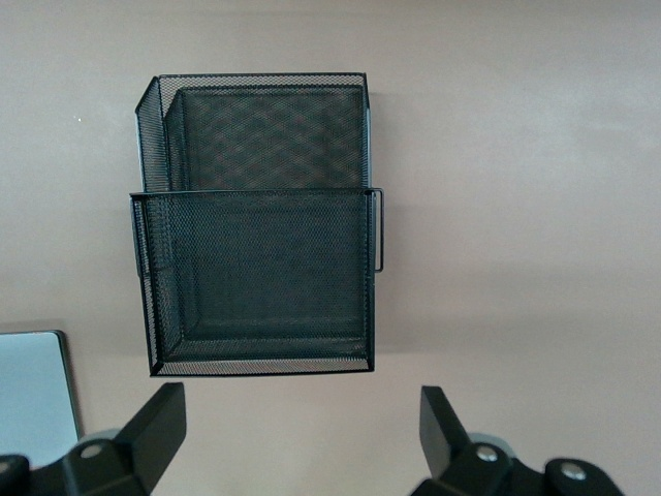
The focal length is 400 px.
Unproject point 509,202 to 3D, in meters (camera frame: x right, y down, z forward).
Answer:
(0.247, -0.067, 0.557)

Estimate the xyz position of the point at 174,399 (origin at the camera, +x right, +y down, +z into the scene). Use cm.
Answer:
(-5.5, 5.2, 13.8)

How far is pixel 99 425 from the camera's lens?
60.7 centimetres

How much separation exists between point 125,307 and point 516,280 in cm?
56.7

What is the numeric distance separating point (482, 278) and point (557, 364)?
0.182 metres

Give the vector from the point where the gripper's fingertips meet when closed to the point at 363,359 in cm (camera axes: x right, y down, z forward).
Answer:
(4.5, 6.4, 28.9)

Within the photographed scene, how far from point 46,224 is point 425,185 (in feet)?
1.734

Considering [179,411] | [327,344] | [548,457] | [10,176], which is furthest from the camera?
[548,457]

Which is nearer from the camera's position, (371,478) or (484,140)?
(484,140)

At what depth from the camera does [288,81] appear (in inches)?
20.63

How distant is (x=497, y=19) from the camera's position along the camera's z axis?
51.7 centimetres

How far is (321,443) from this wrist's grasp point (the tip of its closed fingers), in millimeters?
513

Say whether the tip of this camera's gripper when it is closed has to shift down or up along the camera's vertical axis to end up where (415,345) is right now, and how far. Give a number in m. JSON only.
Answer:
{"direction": "down", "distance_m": 0.082}

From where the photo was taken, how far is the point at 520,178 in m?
0.552

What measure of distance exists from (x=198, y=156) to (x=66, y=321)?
0.312 metres

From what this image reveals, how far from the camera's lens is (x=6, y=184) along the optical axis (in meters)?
0.542

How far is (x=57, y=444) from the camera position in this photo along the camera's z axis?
604 mm

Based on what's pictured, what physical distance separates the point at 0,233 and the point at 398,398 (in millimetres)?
618

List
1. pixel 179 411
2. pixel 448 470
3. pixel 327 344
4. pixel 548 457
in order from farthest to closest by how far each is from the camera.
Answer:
pixel 548 457, pixel 327 344, pixel 179 411, pixel 448 470

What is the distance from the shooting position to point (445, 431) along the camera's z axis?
0.116 meters

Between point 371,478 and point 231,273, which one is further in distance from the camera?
point 371,478

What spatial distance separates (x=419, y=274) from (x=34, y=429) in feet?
2.043

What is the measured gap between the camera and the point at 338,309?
0.568m

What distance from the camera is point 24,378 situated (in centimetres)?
58.4

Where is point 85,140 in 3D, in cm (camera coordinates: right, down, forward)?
(-33.4, -14.8, 53.4)

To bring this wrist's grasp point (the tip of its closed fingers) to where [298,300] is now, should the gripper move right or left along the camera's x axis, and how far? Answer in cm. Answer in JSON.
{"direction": "left", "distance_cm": 3.7}
